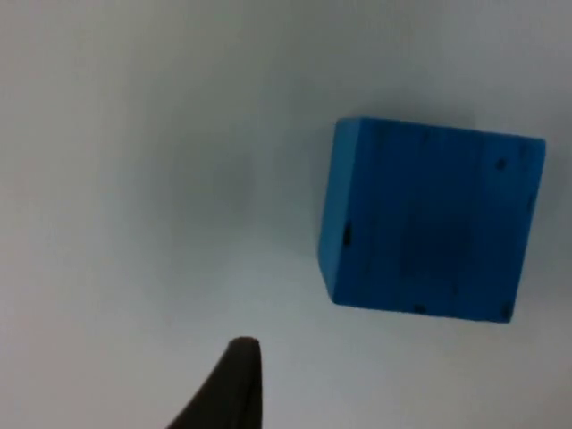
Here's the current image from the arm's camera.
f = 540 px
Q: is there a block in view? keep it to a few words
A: yes, there is
Q: Please give distance of the point at (x=390, y=198) from the point at (x=101, y=248). I need it in centimeters.
A: From the point at (x=390, y=198) to the point at (x=101, y=248) it is 10.8 centimetres.
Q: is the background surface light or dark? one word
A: light
Q: Please compute the straight-line distance between the blue block near (x=429, y=219) and the point at (x=16, y=102). I need it in centimeters.
A: The 3D distance between the blue block near (x=429, y=219) and the point at (x=16, y=102) comes to 14.2 centimetres.
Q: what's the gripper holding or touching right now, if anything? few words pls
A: nothing visible
Q: Which one is closer up, the blue block near (x=429, y=219) or the point at (x=16, y=102)?
A: Weighing the blue block near (x=429, y=219) against the point at (x=16, y=102) for camera distance, the nearer is the blue block near (x=429, y=219).
